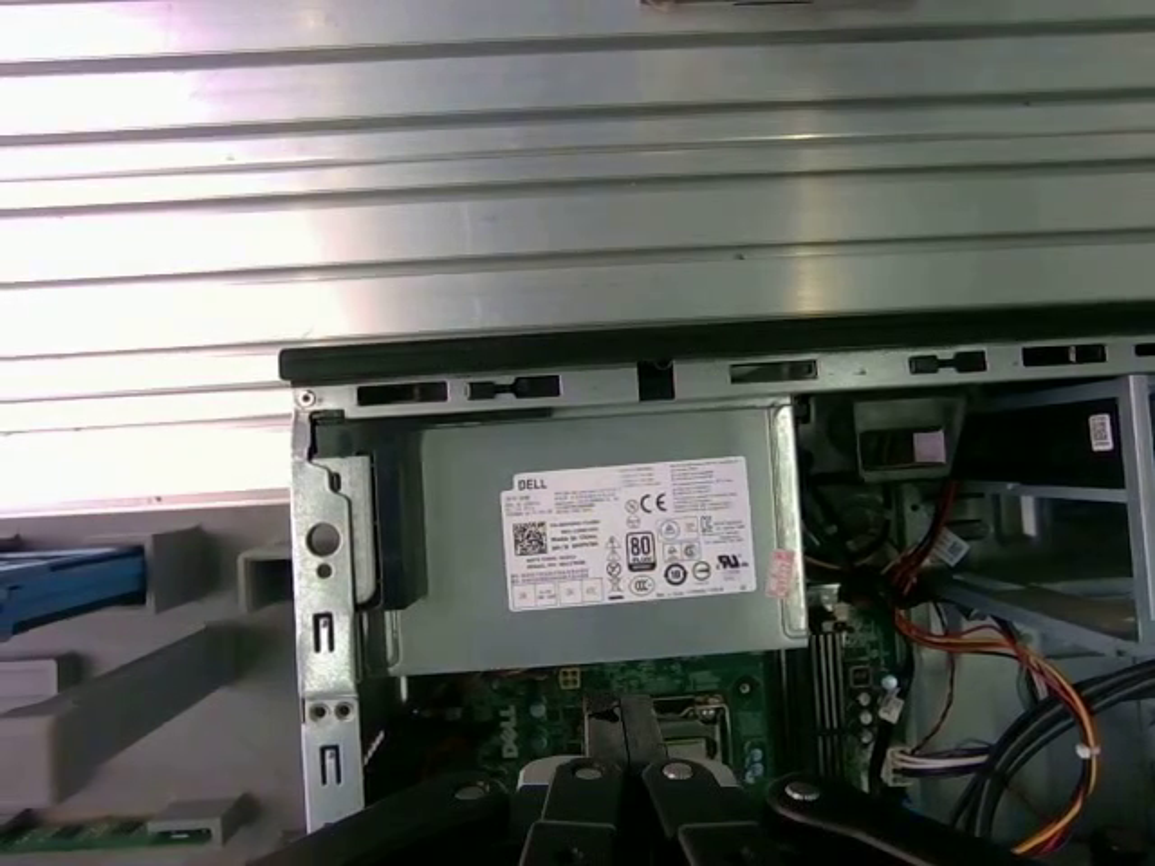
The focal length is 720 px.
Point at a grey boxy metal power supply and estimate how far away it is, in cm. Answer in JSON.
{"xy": [605, 542], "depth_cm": 22.1}
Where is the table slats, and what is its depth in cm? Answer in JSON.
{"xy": [580, 179], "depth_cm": 38.6}
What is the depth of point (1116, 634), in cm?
23.4
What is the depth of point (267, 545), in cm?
34.0
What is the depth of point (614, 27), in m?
0.388
